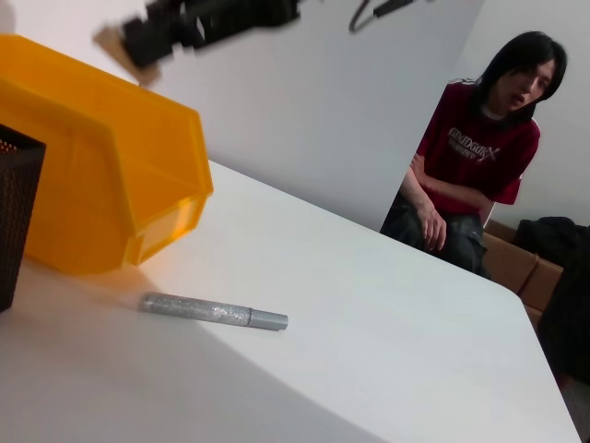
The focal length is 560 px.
Prompt: distance the spot at pixel 560,233 and the red shirt at 483,158
[feet]
Response: 3.6

Prompt: Which is the more faraway one, the spot at pixel 280,160 or the red shirt at 483,158?
Response: red shirt at 483,158

Prompt: Are the camera and the spot at pixel 587,329 separated by more than 8.6 ft? Answer yes or no.
Response: no

